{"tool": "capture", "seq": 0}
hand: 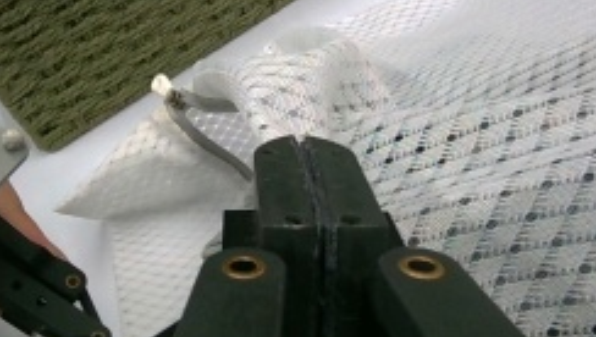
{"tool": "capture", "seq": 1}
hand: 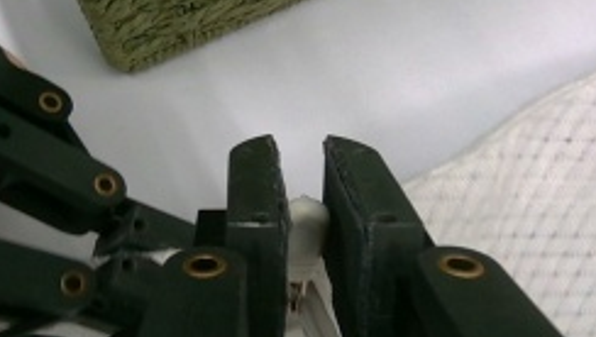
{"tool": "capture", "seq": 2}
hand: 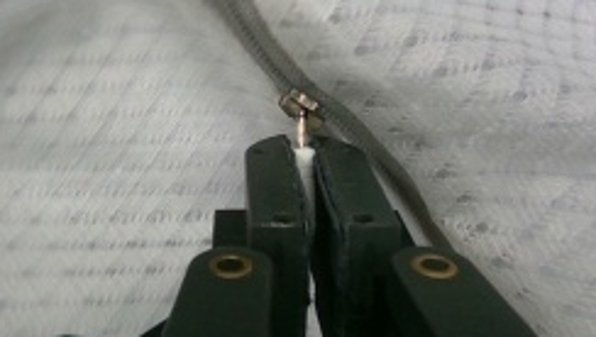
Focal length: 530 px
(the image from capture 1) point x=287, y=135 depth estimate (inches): 7.5
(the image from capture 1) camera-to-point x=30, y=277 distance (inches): 3.1
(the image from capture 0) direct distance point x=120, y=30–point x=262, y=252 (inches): 10.8
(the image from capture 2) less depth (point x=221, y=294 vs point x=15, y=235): point x=221, y=294
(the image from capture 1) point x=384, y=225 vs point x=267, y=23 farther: point x=267, y=23
